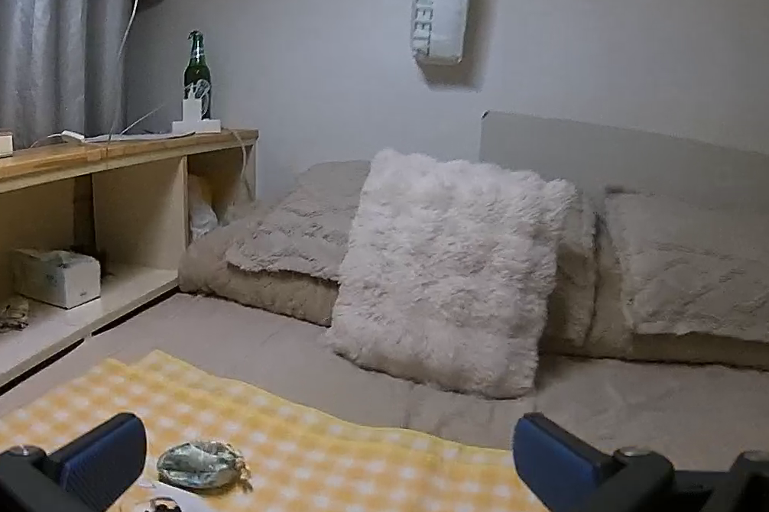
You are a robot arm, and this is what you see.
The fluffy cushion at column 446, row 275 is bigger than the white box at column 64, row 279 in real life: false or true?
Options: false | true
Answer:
true
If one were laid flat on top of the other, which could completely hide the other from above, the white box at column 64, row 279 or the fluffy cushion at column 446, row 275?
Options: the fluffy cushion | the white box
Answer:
the fluffy cushion
